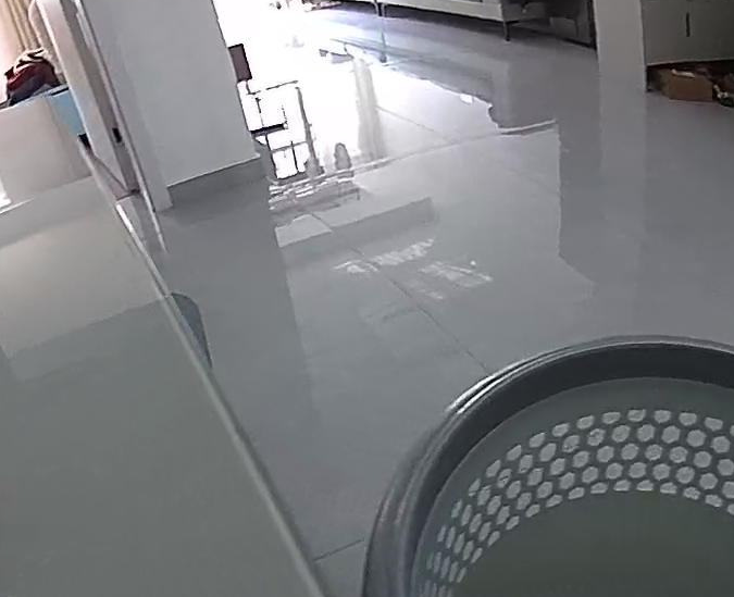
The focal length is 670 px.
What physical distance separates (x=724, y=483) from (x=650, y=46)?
3.435m

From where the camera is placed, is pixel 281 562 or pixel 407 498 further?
pixel 407 498

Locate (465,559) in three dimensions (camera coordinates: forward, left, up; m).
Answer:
(0.297, -0.050, -0.119)

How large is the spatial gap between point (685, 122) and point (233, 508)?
3209 millimetres

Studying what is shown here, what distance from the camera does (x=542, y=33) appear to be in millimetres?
4420

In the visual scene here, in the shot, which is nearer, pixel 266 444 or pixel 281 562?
pixel 281 562

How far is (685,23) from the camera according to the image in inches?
123.69

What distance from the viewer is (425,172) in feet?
8.079

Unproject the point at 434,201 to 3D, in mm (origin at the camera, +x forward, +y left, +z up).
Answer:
(2239, -233, 328)

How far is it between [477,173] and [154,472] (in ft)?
7.532

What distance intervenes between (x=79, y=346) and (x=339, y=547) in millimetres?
892

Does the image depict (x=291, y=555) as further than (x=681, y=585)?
No

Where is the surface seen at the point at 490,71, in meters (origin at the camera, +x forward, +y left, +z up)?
(3.630, -0.750, 1.304)

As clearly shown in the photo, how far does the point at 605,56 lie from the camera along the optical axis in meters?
3.369

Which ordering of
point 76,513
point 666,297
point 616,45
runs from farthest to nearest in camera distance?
point 616,45 → point 666,297 → point 76,513

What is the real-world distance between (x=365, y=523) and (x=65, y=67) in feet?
8.320

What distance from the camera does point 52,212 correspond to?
0.484 m

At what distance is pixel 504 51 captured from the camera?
4.026 meters

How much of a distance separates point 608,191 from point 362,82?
1865mm

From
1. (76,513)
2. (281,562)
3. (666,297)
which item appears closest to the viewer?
(281,562)

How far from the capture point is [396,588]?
20.3 cm

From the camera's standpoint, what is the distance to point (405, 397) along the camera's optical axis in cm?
142.8

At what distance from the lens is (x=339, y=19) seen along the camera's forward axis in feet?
18.540
